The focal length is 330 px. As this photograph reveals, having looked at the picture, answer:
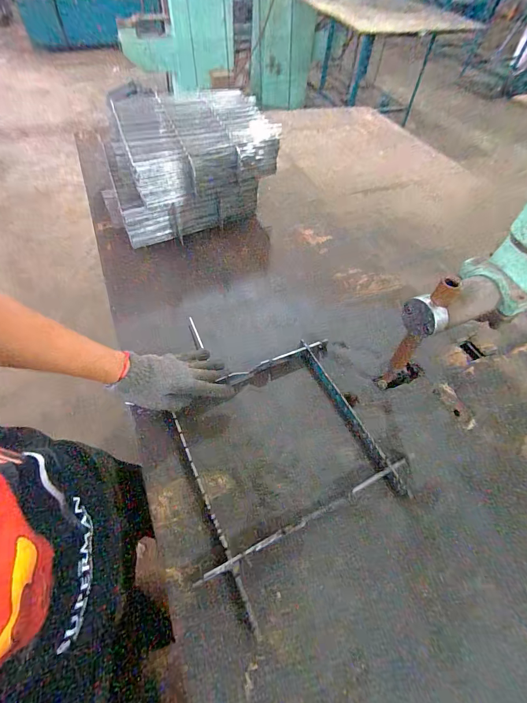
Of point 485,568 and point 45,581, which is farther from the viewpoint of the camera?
point 485,568

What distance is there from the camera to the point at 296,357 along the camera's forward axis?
0.637m

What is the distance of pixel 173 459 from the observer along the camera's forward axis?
0.517m

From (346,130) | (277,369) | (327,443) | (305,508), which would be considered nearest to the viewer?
(305,508)

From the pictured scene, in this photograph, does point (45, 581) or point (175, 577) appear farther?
point (175, 577)

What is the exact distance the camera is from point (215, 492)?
49.7 cm

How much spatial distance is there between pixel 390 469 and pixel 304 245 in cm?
59.0

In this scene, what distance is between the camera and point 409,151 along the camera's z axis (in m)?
1.235

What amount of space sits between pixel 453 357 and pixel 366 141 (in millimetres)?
987

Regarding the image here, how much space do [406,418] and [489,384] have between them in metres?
0.212

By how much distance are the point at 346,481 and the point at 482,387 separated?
0.361 meters

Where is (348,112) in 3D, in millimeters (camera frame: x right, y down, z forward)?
(342, -965, 1340)

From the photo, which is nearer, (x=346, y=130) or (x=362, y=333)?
(x=362, y=333)

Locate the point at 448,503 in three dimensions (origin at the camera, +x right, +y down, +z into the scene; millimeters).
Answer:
(280, 231, 502)

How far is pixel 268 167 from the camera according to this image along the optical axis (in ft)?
2.827

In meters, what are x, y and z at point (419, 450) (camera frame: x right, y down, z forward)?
(0.261, 0.166, 0.554)

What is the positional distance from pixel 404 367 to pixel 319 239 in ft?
1.376

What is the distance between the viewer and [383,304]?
74.8 cm

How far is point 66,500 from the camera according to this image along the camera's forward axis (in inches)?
11.87

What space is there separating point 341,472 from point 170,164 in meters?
0.709

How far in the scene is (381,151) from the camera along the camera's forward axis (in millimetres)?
1225

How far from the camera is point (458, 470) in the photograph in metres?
0.539

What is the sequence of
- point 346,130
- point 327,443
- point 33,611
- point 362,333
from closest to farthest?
point 33,611
point 327,443
point 362,333
point 346,130
